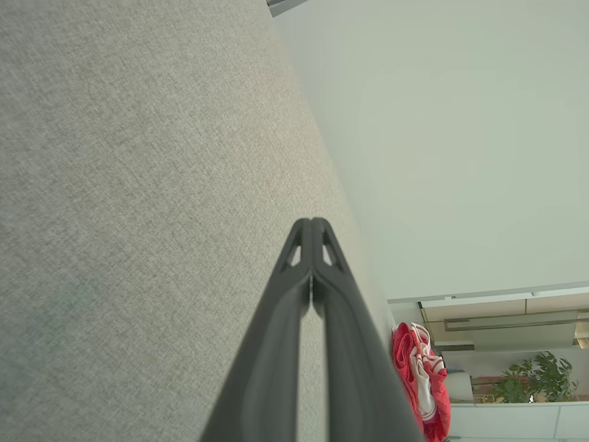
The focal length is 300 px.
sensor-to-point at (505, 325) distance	3206 millimeters.
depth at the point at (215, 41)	221 millimeters.
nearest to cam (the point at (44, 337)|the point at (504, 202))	The point at (44, 337).
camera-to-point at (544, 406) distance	2368 millimeters.
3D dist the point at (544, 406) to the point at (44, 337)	3462 millimeters.
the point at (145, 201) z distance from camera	154 millimeters.
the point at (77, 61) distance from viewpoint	132 millimeters.
